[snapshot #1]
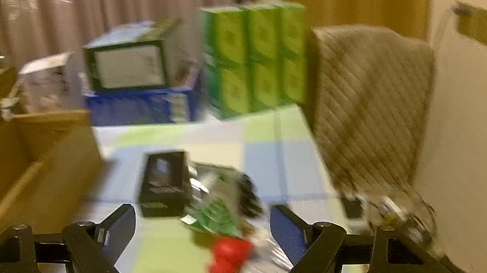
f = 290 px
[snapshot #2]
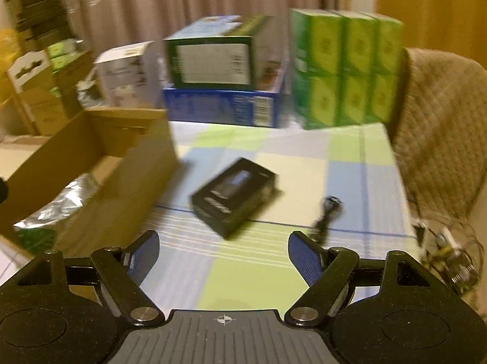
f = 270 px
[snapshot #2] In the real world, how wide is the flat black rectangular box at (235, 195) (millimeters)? I'd estimate 89 mm.
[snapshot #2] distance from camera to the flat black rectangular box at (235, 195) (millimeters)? About 412 mm from the camera.
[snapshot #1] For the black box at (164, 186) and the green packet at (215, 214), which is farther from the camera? The black box, by depth.
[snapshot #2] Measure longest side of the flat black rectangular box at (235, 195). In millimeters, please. Around 134 mm, longest side.
